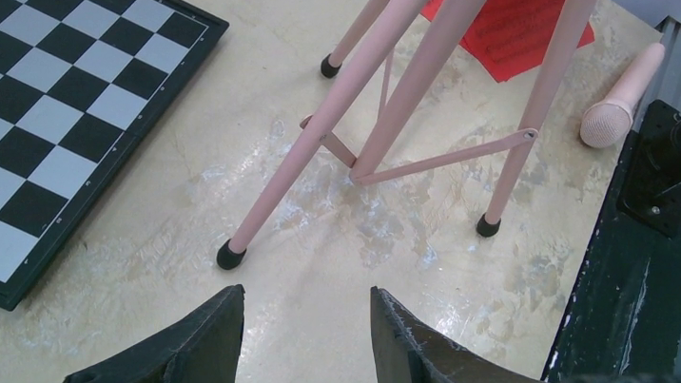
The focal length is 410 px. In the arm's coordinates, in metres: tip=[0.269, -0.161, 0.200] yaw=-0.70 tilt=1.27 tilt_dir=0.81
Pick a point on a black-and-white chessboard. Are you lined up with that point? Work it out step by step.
Black-and-white chessboard: pixel (53, 73)
Going straight down, the gripper lands at: (269, 358)
Offset right in the picture: about -0.198 m
Offset up in the picture: about 0.223 m
Picture right, in the arm's axes = (cos(yaw), sin(yaw)) = (cos(-0.70), sin(-0.70)) = (0.765, -0.644)
Picture up, in the arm's axes = (-sin(yaw), cos(yaw)) = (0.644, 0.765)
Move = offset right * picture right + offset up * picture up = -0.198 * (0.765, -0.644) + 0.223 * (0.644, 0.765) = (-0.008, 0.298) m
Target = tip + move = (0.269, -0.161) + (-0.008, 0.298) = (0.261, 0.137) m
Distance to move = sqrt((-0.008)^2 + 0.298^2) = 0.298 m
Lined up (within 0.02 m)? 0.298 >= 0.02, so no
